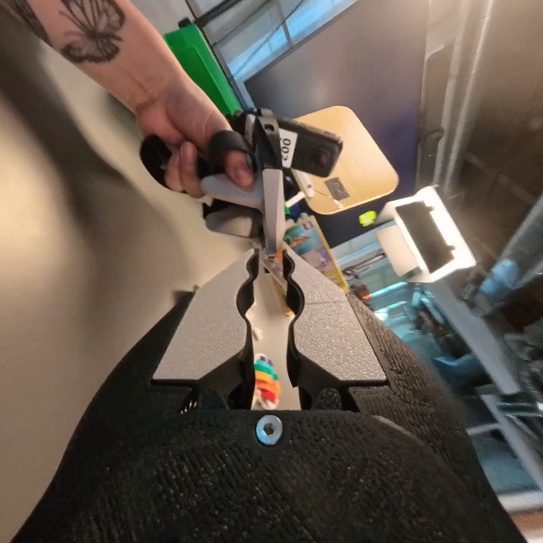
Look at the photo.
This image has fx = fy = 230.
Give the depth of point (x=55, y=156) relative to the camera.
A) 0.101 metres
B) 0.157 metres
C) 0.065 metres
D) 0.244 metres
B) 0.157 metres

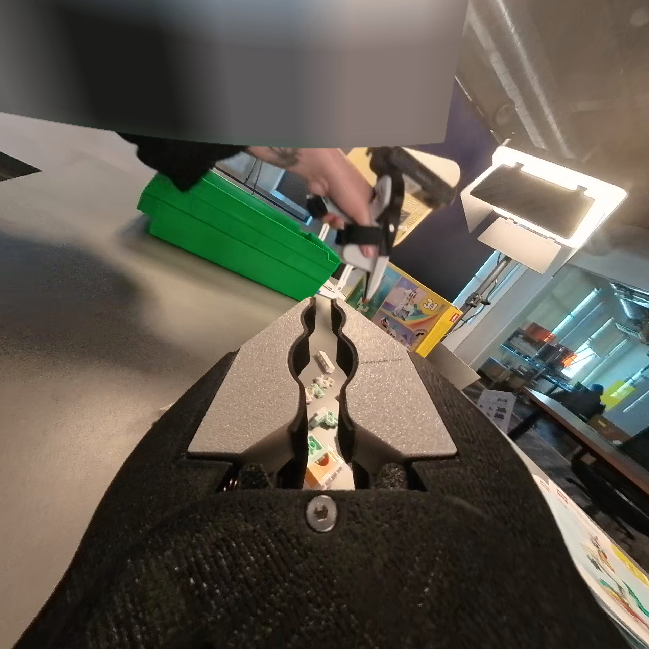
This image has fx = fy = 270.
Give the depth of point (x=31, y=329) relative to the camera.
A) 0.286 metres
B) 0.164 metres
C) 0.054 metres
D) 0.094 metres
B) 0.164 metres

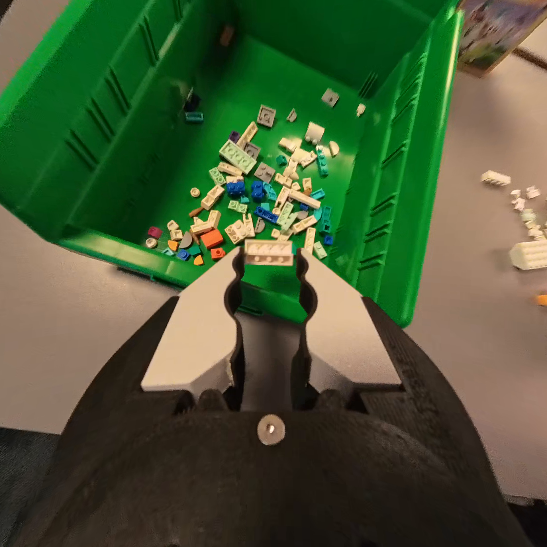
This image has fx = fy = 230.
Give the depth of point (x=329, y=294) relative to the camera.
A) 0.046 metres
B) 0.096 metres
B) 0.096 metres

